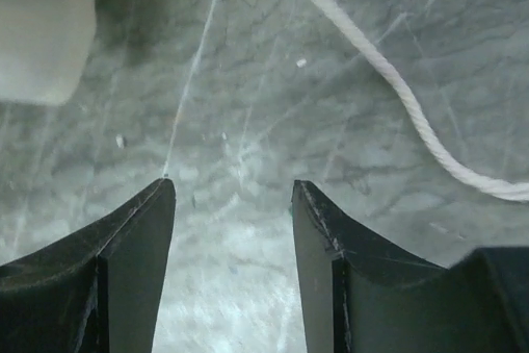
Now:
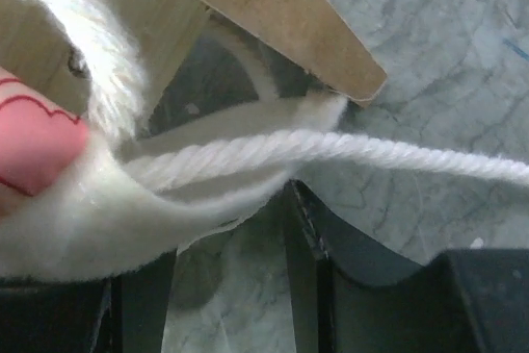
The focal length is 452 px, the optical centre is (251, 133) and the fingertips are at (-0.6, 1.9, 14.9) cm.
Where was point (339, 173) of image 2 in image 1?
out of view
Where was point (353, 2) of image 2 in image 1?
out of view
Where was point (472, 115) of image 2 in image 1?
out of view
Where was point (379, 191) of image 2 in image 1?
[269, 2]
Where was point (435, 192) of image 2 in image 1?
[300, 20]
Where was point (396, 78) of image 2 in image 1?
out of view
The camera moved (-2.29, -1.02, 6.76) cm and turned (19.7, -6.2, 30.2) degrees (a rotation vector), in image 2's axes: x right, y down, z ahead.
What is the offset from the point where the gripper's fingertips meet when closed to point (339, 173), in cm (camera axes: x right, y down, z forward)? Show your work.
Match in image 1: out of view, so can't triangulate
Depth by eye ≈ 14.8 cm
Right of the camera = (x - centre x) * depth / focal length = (339 - 251) * 14.8 / 452 = 2.9 cm
Down from the camera = (y - centre y) * depth / focal length = (173 - 133) * 14.8 / 452 = 1.3 cm
Offset = (right, down, depth) - fingertips = (2.9, 1.3, 14.8) - (-0.6, 1.9, 14.9) = (3.5, -0.6, -0.1) cm
Is that point where the fingertips would close? maybe
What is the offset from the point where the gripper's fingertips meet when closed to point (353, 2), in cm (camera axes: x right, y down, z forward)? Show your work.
Match in image 1: out of view, so can't triangulate
Depth by eye ≈ 15.2 cm
Right of the camera = (x - centre x) * depth / focal length = (353 - 251) * 15.2 / 452 = 3.4 cm
Down from the camera = (y - centre y) * depth / focal length = (2 - 133) * 15.2 / 452 = -4.4 cm
Offset = (right, down, depth) - fingertips = (3.4, -4.4, 15.2) - (-0.6, 1.9, 14.9) = (4.0, -6.3, 0.3) cm
Is that point where the fingertips would close? no
